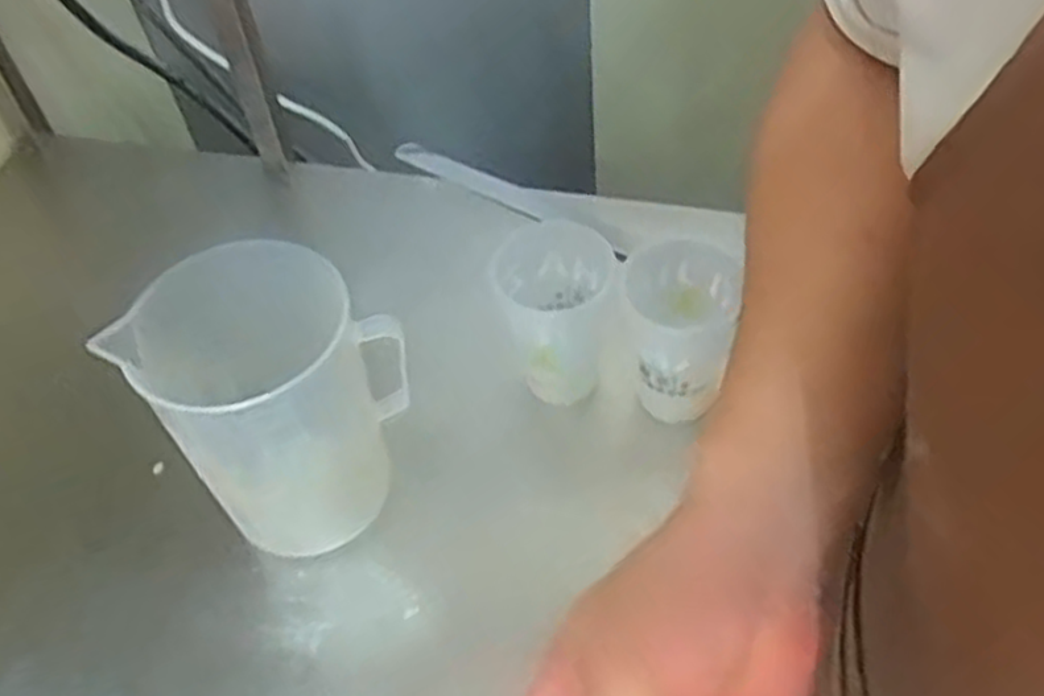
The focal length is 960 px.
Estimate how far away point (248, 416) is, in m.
0.555
